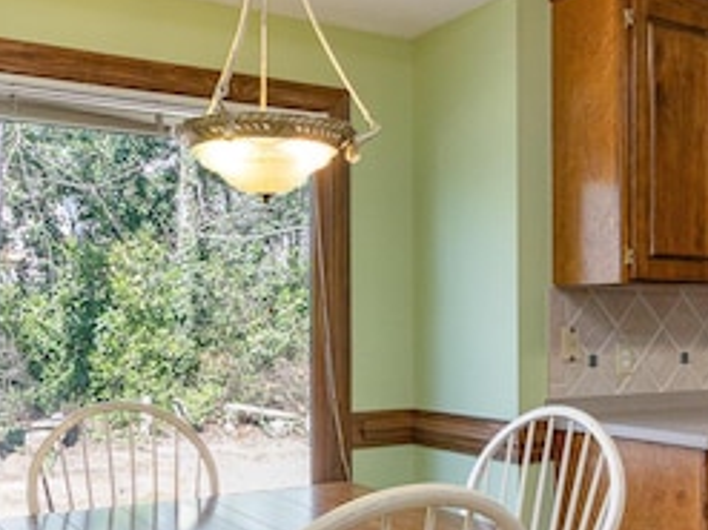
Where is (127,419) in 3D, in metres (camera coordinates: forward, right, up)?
(2.72, -0.71, -0.48)

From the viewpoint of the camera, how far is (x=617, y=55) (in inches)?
113

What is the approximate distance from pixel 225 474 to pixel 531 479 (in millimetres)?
1044

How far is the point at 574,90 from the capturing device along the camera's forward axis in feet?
9.87

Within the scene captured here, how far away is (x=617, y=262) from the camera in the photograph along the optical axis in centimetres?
285

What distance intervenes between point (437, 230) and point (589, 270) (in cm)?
59

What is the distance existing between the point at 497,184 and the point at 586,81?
43 centimetres

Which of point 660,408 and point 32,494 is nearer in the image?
point 32,494

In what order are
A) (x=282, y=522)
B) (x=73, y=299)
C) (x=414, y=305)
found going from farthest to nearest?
1. (x=414, y=305)
2. (x=73, y=299)
3. (x=282, y=522)

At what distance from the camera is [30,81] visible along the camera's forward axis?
105 inches

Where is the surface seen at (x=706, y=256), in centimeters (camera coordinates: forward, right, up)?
(302, 116, 2)

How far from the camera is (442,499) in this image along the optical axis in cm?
122

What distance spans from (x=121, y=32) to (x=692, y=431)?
212cm

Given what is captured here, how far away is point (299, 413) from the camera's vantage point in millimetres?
3167

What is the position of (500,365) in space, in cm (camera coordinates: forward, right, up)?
(297, 48, -34)

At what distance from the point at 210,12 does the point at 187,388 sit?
4.13 feet

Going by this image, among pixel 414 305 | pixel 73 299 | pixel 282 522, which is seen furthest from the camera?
pixel 414 305

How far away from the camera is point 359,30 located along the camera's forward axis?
333cm

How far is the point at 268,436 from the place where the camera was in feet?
10.2

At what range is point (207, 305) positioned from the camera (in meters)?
3.05

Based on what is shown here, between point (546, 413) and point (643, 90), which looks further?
point (643, 90)

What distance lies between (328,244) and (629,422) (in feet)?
3.85
